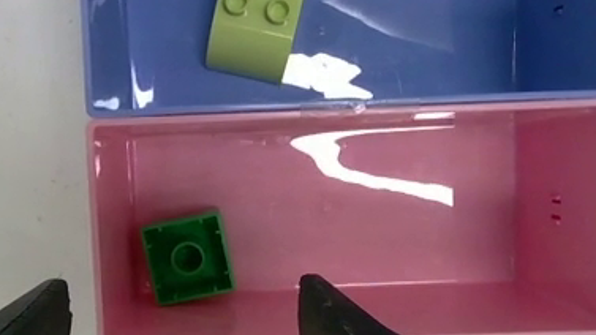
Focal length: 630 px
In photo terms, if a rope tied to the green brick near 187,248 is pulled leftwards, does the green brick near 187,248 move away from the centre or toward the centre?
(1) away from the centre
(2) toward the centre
1
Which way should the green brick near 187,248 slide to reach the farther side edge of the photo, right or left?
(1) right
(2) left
1
